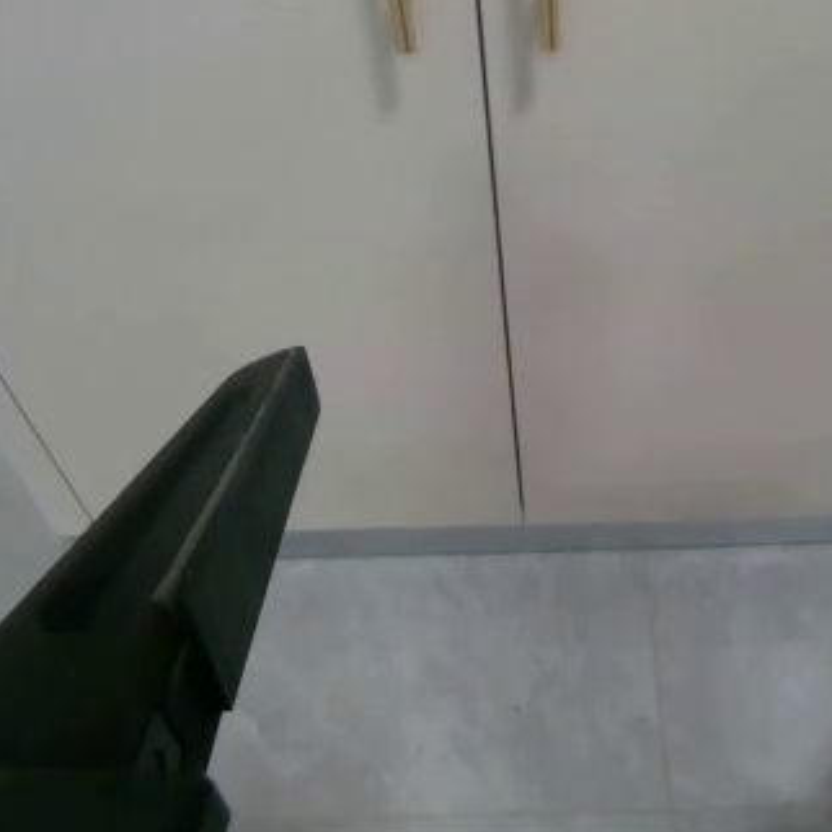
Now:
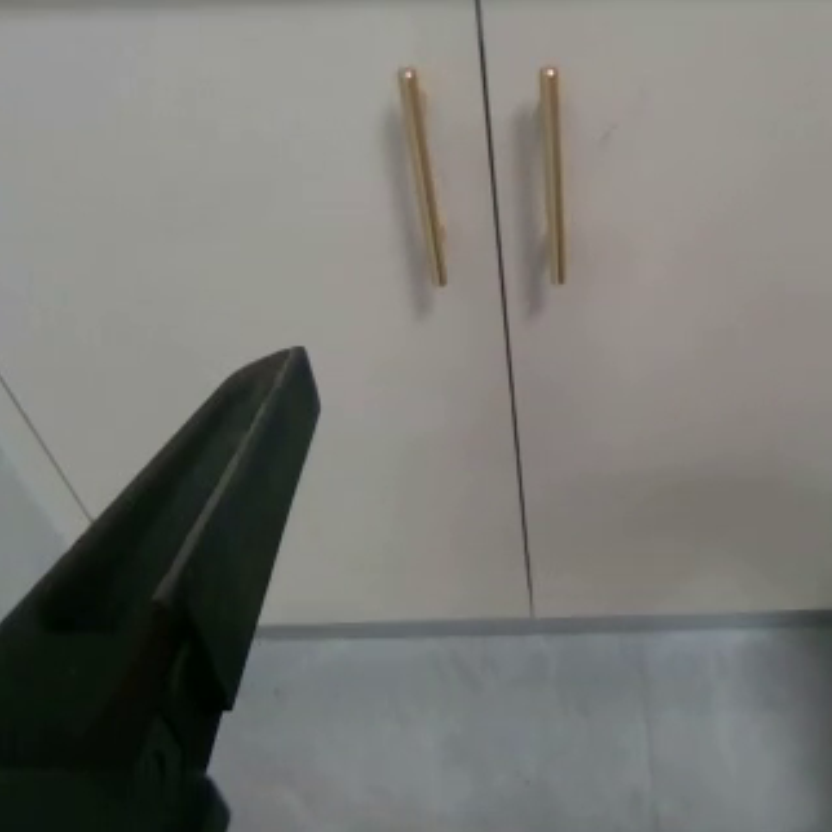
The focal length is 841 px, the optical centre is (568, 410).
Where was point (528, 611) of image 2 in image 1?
[518, 516]
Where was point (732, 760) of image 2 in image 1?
[749, 686]
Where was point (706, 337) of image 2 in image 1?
[726, 146]
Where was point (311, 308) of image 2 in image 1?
[254, 99]
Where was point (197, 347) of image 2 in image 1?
[120, 153]
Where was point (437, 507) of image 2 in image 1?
[412, 378]
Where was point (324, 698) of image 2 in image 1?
[289, 621]
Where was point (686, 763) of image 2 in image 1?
[696, 689]
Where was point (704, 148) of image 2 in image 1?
out of view
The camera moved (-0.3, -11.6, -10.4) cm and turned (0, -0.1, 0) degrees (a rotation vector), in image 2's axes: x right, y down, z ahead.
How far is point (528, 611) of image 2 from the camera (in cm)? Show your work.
Match in image 1: (518, 516)
Lens distortion: small
With the camera's turn undone = (518, 516) rotated by (0, 0.1, 0) degrees = (519, 516)
Shift in y = 516 − 611 = -95 px
Pixels from centre = 516 − 410 = 106 px
Depth = (focal length × move down − pixels from centre × move ahead) ÷ shift = (841 × (-11.6) − 106 × (-10.4)) ÷ (-95) = (-9755.6 − (-1102.4)) ÷ (-95) = -8653.2 ÷ (-95) = 91.1 cm
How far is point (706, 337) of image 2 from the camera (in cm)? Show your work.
Match in image 1: (726, 146)
Lens distortion: small
With the camera's turn undone = (726, 146) rotated by (0, 0.1, 0) degrees = (728, 146)
Shift in y = 146 − 337 = -191 px
Pixels from centre = 146 − 410 = -264 px
Depth = (focal length × move down − pixels from centre × move ahead) ÷ shift = (841 × (-11.6) − (-264) × (-10.4)) ÷ (-191) = (-9755.6 − 2745.6) ÷ (-191) = -12501.2 ÷ (-191) = 65.5 cm
